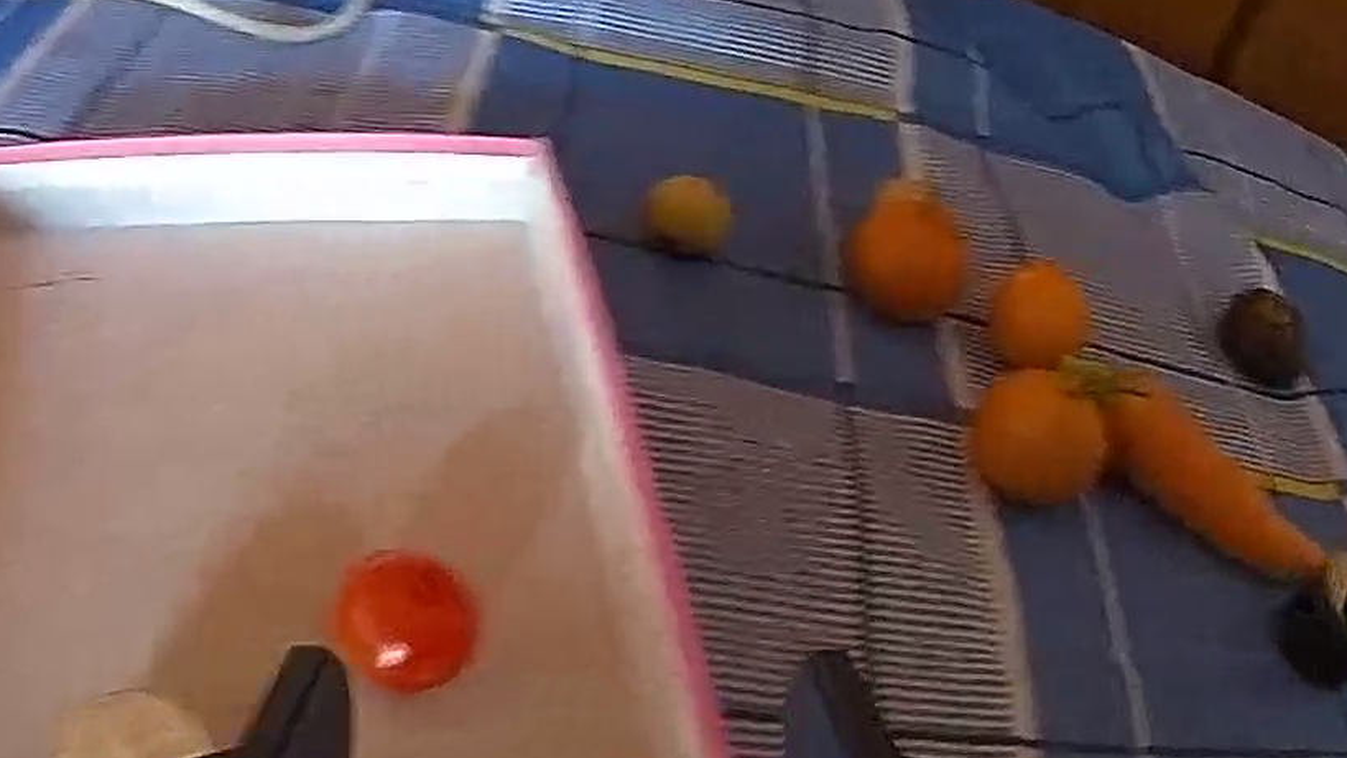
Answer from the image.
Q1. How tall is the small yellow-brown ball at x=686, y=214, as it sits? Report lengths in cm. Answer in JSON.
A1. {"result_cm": 1.6}

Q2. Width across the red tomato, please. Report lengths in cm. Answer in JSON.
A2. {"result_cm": 2.9}

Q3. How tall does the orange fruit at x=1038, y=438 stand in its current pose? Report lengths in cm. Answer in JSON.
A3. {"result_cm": 2.8}

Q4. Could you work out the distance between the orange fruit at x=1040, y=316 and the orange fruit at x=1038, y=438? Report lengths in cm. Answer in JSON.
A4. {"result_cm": 5.7}

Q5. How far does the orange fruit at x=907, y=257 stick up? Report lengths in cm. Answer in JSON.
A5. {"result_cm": 2.8}

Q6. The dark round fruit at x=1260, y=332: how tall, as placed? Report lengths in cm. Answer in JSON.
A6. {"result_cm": 1.9}

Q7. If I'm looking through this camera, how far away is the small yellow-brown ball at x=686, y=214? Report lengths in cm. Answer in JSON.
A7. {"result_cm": 31.0}

